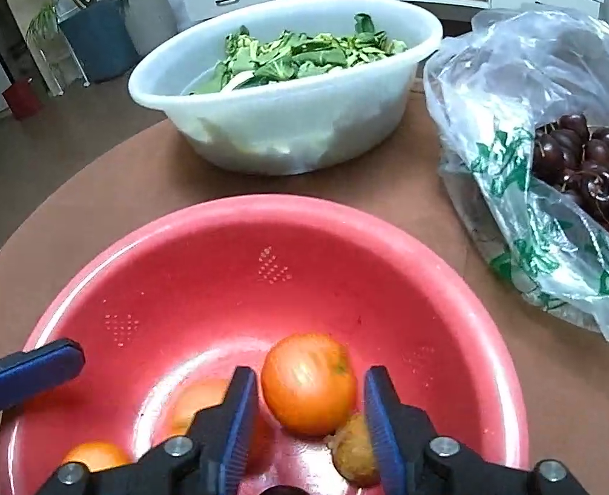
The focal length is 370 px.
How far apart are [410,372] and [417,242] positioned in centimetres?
4.9

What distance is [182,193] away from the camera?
0.875ft

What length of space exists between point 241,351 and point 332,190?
120 mm

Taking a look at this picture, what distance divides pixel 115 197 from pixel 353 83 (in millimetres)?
216

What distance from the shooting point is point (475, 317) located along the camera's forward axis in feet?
0.354

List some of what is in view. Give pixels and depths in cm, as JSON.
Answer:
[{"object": "small brown fruit", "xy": [355, 449], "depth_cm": 11.7}, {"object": "red bowl", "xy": [187, 299], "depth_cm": 16.8}, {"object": "orange", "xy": [309, 384], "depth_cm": 12.2}]

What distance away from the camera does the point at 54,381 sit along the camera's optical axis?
115 millimetres

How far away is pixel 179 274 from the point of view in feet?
0.536

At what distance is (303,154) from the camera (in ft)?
0.747

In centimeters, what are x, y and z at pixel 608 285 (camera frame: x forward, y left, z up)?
(11.1, -12.2, -1.2)

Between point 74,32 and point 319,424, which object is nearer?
point 319,424

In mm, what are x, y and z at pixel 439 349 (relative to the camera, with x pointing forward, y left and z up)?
(115, -45, -34)

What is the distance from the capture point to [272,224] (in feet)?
0.509

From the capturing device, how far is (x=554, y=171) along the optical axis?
0.184m

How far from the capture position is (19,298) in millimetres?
231

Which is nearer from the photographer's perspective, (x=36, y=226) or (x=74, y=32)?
(x=36, y=226)

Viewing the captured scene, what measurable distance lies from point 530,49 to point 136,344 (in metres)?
0.264

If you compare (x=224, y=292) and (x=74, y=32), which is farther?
(x=74, y=32)
